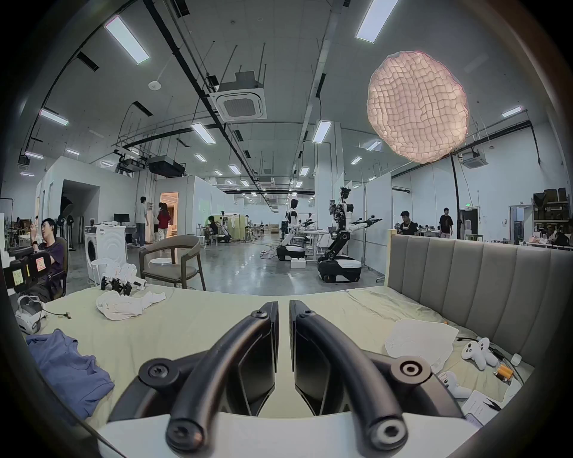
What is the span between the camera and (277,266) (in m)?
3.648

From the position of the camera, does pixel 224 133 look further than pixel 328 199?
No

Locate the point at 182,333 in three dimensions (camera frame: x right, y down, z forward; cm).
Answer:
(-39.5, 39.5, 48.3)

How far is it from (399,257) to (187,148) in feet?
27.552

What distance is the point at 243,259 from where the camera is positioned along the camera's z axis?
4384mm

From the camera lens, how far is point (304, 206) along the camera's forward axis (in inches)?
297.74

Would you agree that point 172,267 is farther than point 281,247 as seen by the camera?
No

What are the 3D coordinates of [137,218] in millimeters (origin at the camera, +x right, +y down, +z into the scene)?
(-6234, -473, 5265)

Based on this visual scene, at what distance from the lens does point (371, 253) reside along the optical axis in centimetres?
305.5

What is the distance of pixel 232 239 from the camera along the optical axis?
7183mm

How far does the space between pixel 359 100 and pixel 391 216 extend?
4.344m

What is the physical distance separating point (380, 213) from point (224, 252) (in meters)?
4.570

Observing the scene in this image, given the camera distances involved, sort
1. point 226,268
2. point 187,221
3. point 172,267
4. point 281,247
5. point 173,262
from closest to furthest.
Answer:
1. point 172,267
2. point 173,262
3. point 226,268
4. point 281,247
5. point 187,221

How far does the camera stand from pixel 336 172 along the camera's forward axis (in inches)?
230.98

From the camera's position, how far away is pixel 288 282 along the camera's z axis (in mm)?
2617

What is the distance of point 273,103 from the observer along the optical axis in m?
4.717

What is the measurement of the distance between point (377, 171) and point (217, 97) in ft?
25.515

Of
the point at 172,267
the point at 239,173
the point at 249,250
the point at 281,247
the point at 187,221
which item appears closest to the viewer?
the point at 172,267

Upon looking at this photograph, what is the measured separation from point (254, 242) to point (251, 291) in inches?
195.23

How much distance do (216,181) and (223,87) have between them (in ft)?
18.861

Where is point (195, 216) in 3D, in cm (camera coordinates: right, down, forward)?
(-383.0, -52.3, 641.2)

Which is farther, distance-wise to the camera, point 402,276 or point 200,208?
point 200,208

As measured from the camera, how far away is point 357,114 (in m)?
4.850
